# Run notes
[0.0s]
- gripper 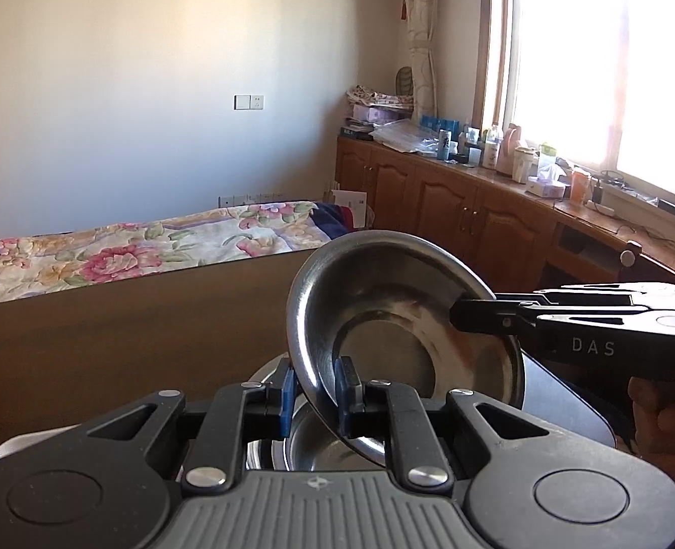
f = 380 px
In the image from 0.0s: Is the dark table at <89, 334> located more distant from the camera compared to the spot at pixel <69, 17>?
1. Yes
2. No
2
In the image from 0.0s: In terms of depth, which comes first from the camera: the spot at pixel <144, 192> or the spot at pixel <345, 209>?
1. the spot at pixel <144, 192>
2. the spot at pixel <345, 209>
2
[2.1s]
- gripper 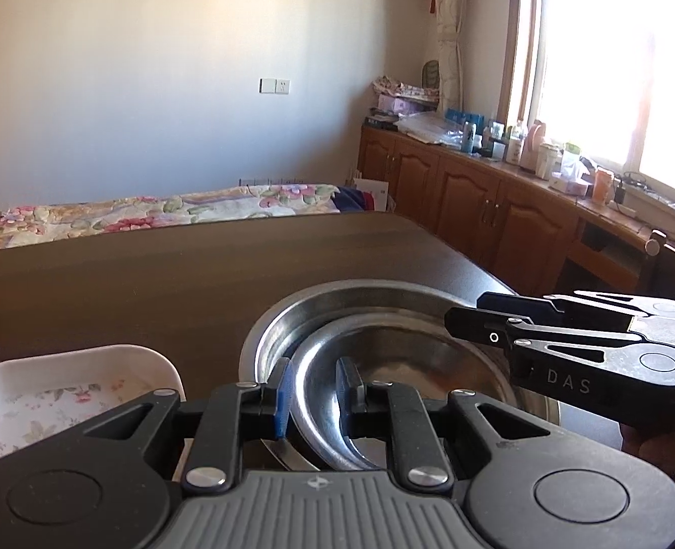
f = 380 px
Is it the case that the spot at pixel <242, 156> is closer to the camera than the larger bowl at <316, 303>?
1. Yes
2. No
2
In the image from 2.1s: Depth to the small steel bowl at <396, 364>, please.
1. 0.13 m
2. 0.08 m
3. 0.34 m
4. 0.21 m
4
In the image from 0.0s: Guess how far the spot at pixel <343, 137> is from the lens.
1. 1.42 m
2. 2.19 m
2
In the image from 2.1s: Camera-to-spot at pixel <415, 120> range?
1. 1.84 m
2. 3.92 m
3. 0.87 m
1
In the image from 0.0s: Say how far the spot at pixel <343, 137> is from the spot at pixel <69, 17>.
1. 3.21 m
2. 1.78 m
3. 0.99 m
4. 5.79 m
2
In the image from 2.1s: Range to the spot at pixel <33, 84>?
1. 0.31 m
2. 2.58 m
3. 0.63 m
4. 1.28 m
4
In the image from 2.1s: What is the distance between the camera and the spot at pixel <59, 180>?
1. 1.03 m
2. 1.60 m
2
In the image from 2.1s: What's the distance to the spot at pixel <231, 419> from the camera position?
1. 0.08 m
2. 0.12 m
1
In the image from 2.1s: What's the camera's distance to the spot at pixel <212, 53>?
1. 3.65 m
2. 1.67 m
2
